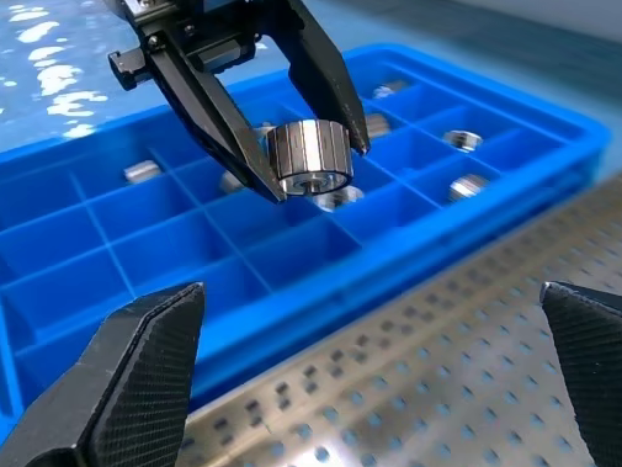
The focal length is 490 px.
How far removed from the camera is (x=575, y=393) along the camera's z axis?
0.297 ft

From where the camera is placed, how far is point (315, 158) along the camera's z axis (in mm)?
184

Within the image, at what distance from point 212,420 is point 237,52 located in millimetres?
157

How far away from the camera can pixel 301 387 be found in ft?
0.714

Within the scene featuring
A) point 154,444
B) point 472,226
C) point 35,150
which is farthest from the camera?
point 35,150

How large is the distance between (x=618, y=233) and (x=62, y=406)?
1.122 ft

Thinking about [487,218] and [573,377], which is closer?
[573,377]

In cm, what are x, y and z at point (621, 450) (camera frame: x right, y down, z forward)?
(4.9, 3.5, 7.5)

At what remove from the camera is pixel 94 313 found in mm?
264

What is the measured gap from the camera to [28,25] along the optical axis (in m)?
0.800

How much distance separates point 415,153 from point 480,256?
0.401ft

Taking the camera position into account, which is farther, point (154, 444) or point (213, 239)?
point (213, 239)

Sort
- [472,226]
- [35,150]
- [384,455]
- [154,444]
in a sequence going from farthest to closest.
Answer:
[35,150], [472,226], [384,455], [154,444]

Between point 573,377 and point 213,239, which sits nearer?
point 573,377

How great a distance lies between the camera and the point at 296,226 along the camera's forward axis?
297mm

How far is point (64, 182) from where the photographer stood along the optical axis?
0.326 meters

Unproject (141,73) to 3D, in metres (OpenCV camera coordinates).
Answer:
(-0.071, -0.066, 0.204)

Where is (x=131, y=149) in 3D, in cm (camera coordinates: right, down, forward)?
(-12.6, -5.8, 34.4)

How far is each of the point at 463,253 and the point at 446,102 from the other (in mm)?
182

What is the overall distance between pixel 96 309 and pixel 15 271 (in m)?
0.057

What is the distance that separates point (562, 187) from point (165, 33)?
0.241 meters

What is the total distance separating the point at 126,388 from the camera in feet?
0.212

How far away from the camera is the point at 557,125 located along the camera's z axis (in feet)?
1.083
